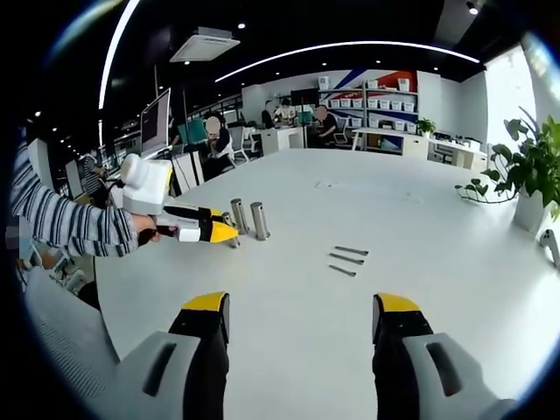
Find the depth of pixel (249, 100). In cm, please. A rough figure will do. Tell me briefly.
From the viewpoint of this photo, pixel (249, 100) is 524 cm away.
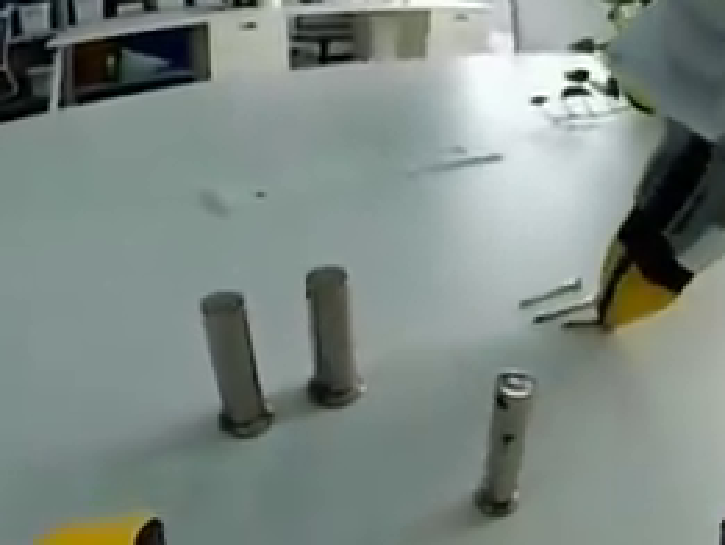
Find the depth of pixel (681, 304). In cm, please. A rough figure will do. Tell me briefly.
From the viewpoint of this photo, pixel (681, 304) is 34 cm away.
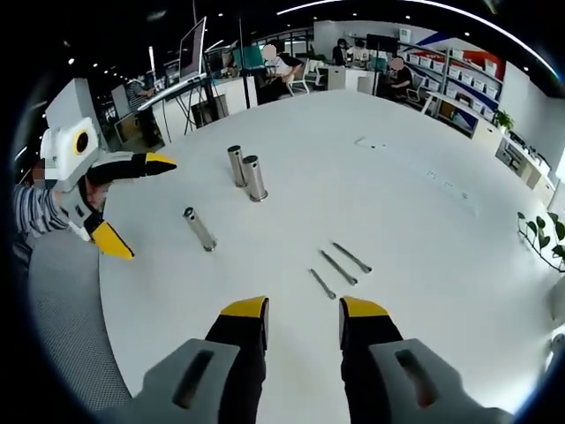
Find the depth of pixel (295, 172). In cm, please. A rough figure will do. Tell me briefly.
From the viewpoint of this photo, pixel (295, 172) is 30 cm away.
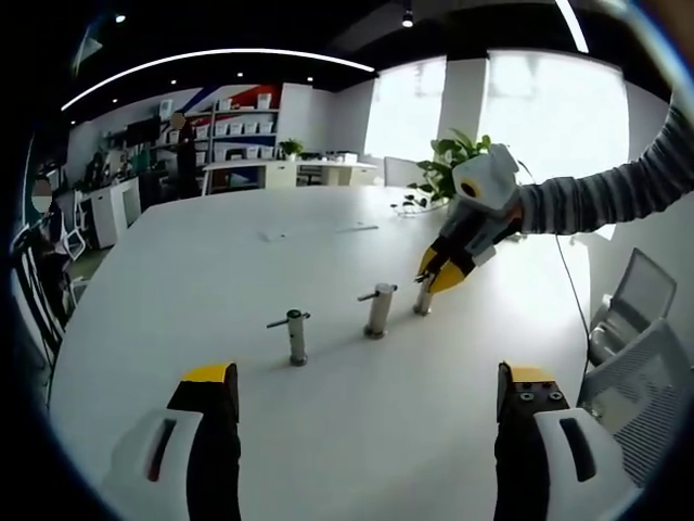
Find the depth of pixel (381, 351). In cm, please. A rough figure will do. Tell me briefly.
From the viewpoint of this photo, pixel (381, 351) is 24 cm away.
